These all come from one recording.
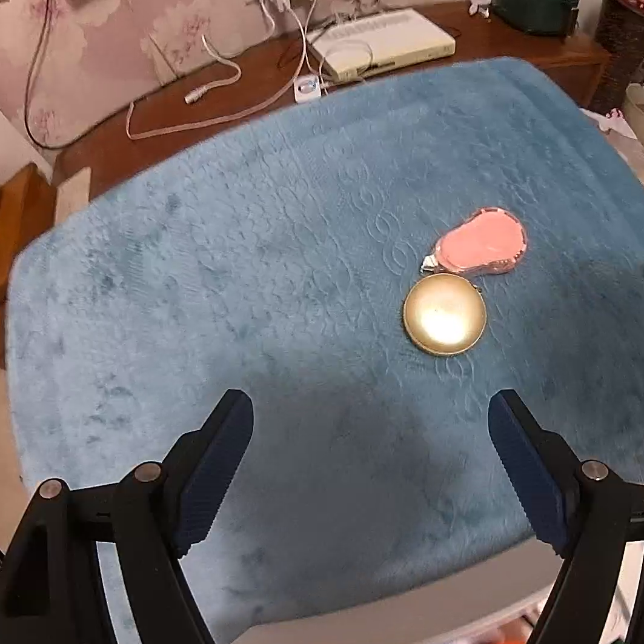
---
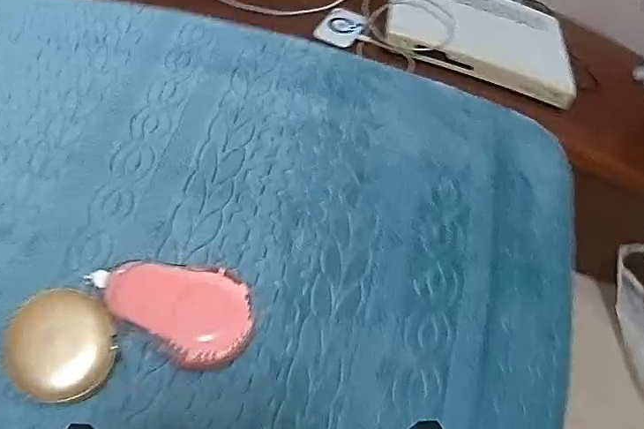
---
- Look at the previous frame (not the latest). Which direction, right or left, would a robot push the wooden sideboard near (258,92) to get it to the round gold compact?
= right
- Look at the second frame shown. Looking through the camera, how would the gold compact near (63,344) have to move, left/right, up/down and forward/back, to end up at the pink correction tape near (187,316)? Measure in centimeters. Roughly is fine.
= 5 right, 1 up and 1 forward
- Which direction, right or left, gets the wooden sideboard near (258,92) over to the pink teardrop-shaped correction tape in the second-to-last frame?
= right
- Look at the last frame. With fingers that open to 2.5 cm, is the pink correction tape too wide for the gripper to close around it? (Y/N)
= Y.
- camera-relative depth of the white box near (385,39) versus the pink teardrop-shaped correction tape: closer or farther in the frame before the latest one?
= farther
